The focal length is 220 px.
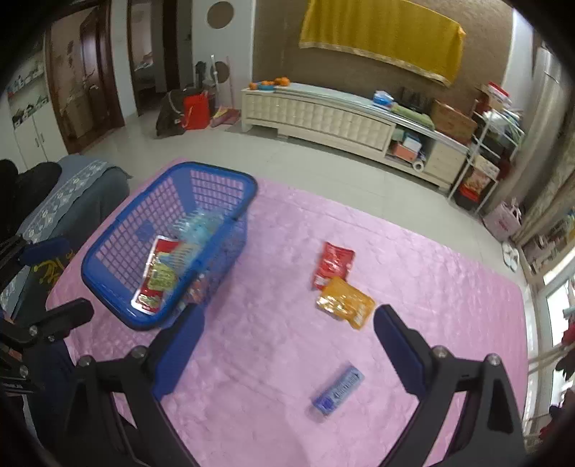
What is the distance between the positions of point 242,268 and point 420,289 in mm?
332

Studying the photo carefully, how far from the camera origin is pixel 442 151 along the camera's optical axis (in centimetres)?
112.9

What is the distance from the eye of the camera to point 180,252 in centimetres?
28.8

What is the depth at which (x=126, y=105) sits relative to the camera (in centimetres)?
183.7

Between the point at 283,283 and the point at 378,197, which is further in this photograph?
the point at 378,197

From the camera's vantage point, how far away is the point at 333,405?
0.225m

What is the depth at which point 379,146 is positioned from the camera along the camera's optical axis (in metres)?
1.322

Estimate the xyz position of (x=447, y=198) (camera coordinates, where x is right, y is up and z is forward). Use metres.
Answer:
(1.184, 0.341, 1.302)

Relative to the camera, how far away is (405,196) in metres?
1.249

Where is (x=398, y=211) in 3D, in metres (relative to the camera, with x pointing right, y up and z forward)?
(0.632, 0.190, 1.152)

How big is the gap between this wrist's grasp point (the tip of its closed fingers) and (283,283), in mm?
225

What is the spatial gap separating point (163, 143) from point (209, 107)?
20.62 inches

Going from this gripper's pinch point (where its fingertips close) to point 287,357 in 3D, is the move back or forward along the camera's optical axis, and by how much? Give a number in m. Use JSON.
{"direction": "forward", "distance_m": 0.152}

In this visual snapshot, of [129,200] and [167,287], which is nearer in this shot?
[167,287]

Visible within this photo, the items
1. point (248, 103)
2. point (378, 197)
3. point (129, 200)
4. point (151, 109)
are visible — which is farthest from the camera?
point (151, 109)

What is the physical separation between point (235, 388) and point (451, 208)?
164.7cm

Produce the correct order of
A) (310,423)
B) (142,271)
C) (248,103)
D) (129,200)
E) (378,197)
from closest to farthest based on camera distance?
(310,423) < (142,271) < (129,200) < (378,197) < (248,103)

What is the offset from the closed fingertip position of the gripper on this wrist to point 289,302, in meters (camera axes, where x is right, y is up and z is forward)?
(0.000, -0.053, 0.204)

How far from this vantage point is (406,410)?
0.227 meters

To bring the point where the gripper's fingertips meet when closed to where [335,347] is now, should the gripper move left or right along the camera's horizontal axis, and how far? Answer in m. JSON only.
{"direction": "right", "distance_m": 0.067}

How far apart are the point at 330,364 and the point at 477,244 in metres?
1.445

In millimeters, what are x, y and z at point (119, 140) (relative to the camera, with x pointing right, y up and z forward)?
(-1835, 1129, 1662)

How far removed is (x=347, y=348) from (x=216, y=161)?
4.507 ft

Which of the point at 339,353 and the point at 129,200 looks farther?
the point at 129,200

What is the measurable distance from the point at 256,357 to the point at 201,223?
0.215 m

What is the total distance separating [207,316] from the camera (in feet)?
1.007

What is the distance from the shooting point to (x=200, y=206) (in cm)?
39.4
